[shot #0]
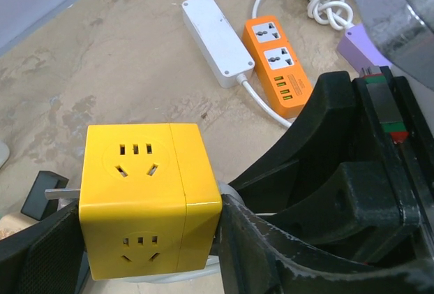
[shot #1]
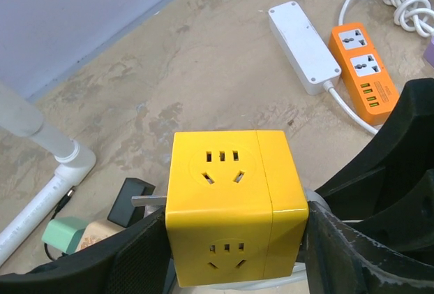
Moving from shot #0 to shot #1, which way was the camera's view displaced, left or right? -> left
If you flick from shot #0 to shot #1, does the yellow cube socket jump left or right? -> right
